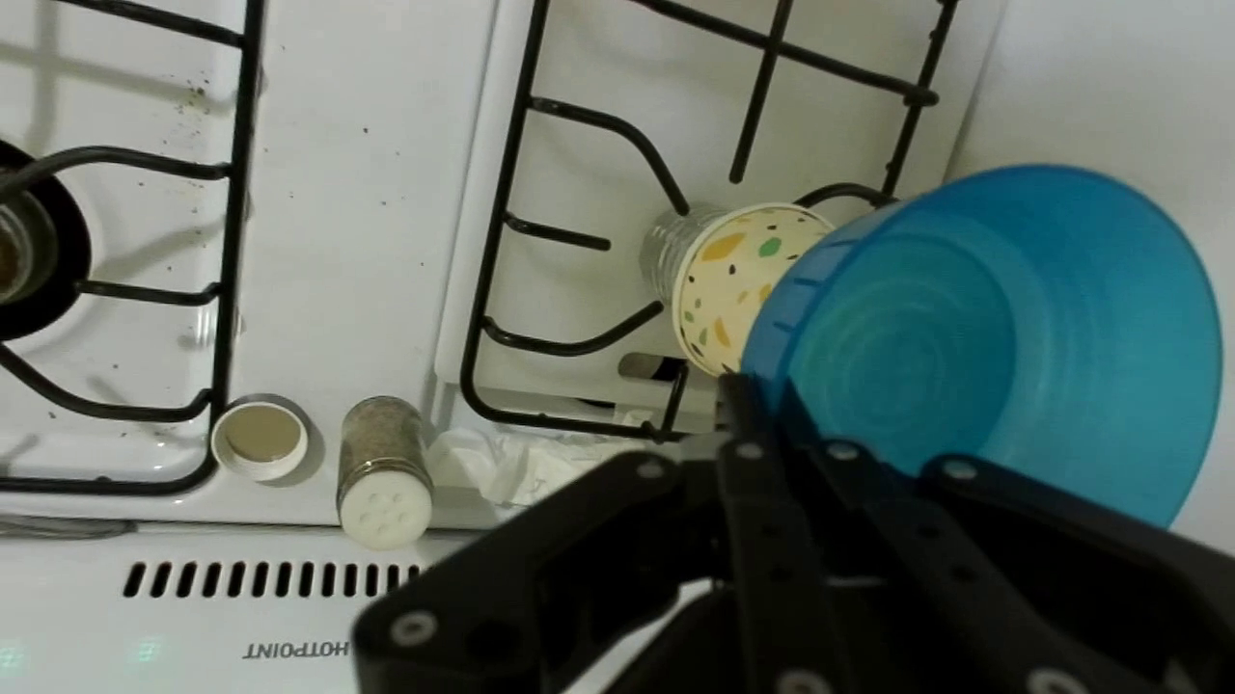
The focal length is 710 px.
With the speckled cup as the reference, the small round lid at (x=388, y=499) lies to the left in the picture.
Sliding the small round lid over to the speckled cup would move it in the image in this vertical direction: up.
